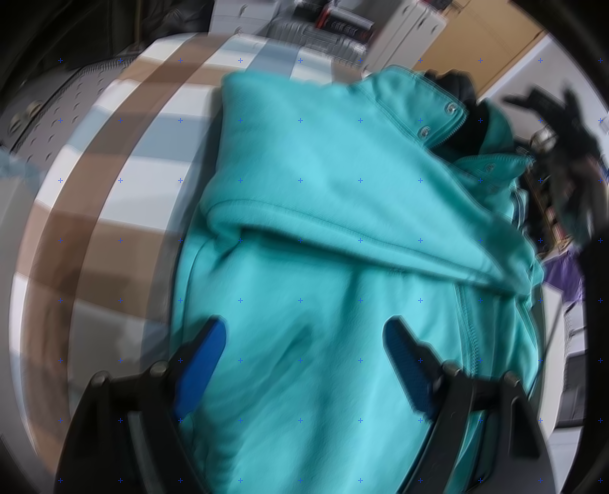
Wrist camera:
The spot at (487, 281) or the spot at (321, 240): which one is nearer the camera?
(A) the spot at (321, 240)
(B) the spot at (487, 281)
A
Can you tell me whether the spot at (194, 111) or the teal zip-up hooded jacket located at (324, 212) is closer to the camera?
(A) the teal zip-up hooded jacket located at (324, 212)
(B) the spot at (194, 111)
A
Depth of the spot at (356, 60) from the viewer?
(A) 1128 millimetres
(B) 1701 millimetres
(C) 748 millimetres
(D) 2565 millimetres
C
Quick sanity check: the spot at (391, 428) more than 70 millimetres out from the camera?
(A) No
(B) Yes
B
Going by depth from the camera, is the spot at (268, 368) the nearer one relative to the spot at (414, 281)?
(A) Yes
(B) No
A
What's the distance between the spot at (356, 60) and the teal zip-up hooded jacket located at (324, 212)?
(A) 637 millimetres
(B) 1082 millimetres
B
